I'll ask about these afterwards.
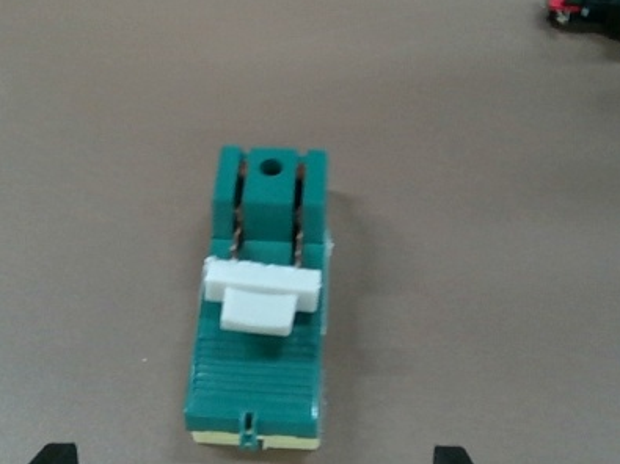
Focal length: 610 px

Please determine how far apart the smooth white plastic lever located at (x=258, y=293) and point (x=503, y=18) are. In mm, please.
256 mm
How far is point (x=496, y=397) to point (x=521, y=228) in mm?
82 mm
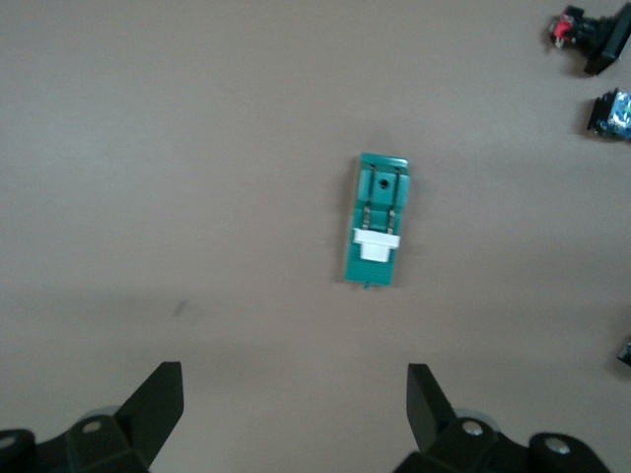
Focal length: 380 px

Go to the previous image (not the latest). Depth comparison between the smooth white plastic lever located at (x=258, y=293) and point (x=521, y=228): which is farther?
point (x=521, y=228)
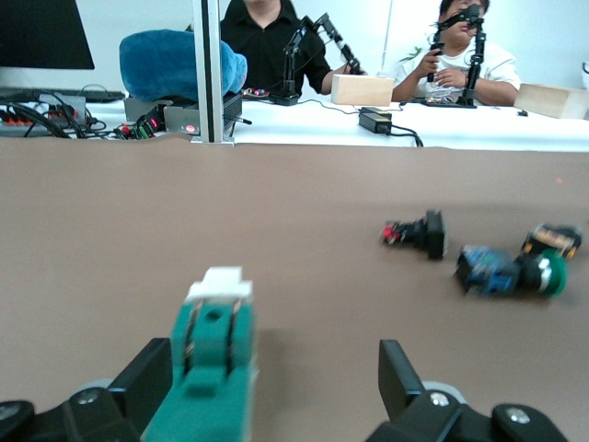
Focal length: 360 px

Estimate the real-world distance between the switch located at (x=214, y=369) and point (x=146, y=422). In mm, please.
55 mm
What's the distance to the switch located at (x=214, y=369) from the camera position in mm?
181 mm
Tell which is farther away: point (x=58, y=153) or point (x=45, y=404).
point (x=58, y=153)
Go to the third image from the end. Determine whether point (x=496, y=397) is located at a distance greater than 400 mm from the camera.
no
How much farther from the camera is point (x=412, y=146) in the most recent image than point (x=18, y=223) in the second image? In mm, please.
393 mm
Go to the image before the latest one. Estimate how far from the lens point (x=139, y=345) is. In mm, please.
383 mm
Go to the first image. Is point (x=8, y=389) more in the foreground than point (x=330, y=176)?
yes
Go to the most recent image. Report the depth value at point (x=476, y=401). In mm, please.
211 mm
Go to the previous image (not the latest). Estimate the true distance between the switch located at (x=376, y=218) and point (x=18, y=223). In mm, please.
352 mm
